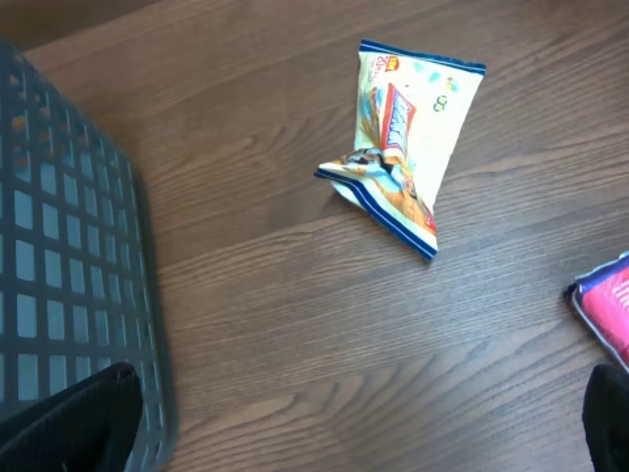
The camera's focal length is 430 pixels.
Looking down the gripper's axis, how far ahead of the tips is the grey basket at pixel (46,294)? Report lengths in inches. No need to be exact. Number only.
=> 6
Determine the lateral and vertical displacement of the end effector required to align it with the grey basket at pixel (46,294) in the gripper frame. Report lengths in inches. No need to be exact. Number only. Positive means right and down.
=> -8, 3
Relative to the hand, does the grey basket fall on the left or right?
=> left
